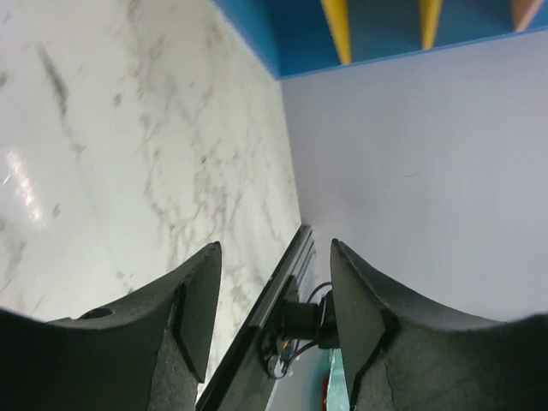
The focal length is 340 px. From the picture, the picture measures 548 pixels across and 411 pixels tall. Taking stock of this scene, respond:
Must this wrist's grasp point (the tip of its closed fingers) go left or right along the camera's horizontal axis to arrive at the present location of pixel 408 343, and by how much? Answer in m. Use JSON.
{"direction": "right", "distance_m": 0.024}

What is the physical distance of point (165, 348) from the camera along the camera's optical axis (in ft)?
0.253

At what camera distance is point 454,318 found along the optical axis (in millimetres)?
62

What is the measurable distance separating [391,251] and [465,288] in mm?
193

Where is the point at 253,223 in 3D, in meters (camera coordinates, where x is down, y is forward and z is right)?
(0.026, 0.510, -0.038)

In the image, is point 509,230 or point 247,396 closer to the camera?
point 247,396

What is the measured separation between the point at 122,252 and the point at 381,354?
23.6 centimetres

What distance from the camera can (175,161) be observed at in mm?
332

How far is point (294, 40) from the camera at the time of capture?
625 millimetres

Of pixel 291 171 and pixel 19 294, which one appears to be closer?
pixel 19 294

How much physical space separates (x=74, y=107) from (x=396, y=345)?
0.815 feet

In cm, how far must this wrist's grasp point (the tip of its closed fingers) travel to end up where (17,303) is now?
15.4

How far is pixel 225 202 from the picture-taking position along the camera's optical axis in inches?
16.83

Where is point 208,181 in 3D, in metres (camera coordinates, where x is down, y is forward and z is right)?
(-0.030, 0.390, -0.082)

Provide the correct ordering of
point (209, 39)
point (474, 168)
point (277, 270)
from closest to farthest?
point (209, 39), point (277, 270), point (474, 168)

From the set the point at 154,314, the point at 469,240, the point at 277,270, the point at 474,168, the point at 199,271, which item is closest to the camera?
the point at 154,314

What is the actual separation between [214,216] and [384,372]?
34.3 centimetres

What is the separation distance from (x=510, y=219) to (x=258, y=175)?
0.557 metres

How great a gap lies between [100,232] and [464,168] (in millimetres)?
693

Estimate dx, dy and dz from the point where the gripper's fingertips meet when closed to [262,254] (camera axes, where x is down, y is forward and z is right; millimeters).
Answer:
(57, 385, -25)

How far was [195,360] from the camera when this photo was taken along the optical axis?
4.03 inches

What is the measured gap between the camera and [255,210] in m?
0.516

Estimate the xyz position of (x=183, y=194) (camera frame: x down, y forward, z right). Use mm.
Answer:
(-12, 342, -97)

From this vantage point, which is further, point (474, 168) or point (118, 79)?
point (474, 168)

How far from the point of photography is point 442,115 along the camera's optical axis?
66.9 centimetres

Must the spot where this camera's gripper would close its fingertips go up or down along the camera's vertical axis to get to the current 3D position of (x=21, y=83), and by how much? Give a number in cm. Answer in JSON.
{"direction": "up", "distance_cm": 9.1}

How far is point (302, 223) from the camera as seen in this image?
84.9 centimetres
